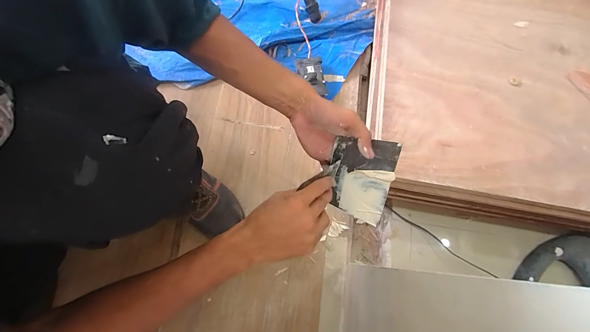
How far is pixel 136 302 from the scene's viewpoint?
29.4cm

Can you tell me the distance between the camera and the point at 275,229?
0.34m

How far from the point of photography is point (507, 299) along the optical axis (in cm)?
18.6

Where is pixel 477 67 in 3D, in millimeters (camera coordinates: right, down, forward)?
(421, -227, 628)

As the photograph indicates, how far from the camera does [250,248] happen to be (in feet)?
1.10

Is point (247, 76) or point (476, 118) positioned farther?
point (476, 118)

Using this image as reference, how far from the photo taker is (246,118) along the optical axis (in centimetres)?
71.2

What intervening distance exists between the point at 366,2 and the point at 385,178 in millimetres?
719

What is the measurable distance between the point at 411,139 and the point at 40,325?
2.002ft

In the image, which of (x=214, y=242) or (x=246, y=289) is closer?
(x=214, y=242)

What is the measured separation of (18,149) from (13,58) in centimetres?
6.9

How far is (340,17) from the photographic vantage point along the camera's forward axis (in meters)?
0.83

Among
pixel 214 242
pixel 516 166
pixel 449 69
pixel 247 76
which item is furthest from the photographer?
pixel 449 69

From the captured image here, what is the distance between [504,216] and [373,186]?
0.45 m

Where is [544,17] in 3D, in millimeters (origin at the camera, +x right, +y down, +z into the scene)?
(642, -383, 700)

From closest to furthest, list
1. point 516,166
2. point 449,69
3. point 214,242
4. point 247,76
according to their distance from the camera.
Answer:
point 214,242 → point 247,76 → point 516,166 → point 449,69

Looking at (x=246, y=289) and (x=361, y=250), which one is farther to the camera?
(x=361, y=250)

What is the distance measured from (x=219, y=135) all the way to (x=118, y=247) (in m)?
0.34

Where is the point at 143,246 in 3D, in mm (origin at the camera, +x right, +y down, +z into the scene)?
(-338, 181, 607)

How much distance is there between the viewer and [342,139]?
400 mm

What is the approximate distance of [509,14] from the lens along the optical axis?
694mm

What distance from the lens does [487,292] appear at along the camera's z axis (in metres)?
0.20

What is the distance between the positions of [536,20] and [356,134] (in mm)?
710
